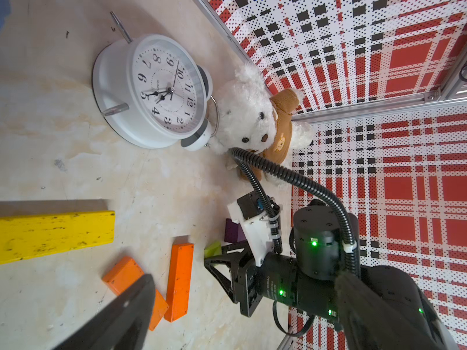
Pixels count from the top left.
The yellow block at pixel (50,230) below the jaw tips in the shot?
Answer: no
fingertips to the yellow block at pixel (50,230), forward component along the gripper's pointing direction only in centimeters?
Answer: 5.8
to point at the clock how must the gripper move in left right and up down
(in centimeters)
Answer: left: 9.5, up: 6.9
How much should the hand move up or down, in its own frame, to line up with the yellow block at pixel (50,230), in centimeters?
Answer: down: 2.0
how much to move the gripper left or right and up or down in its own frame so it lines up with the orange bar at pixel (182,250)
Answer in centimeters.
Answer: left: 8.5, down: 12.5
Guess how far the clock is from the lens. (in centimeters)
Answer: 20.2
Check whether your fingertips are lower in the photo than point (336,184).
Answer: yes
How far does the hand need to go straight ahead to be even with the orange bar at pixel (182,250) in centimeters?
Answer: 13.6
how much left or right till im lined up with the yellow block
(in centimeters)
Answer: left: 15.4
